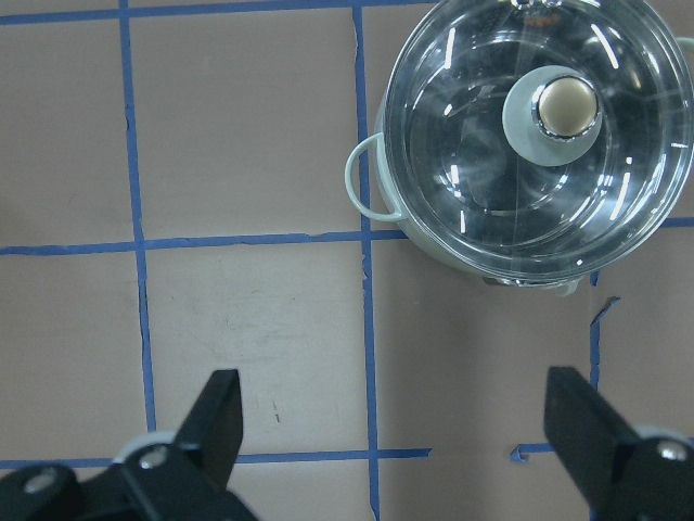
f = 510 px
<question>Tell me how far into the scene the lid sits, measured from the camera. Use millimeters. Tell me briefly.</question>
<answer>The depth is 340 mm.</answer>
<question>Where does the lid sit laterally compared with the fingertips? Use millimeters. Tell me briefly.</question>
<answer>Maybe 106 mm to the right.</answer>
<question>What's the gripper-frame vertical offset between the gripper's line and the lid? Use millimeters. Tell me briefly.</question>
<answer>Shift 85 mm up to line up.</answer>
